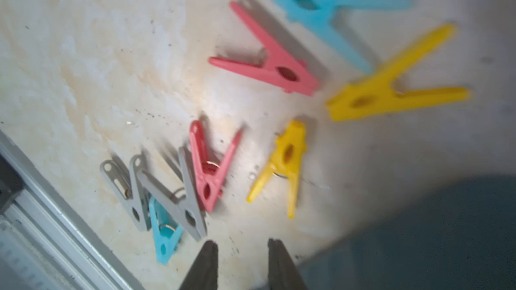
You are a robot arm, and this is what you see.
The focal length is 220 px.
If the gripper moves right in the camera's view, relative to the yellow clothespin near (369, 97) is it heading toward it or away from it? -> toward it
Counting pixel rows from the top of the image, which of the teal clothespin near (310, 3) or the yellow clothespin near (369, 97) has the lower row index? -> the teal clothespin
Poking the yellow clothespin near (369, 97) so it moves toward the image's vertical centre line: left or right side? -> right
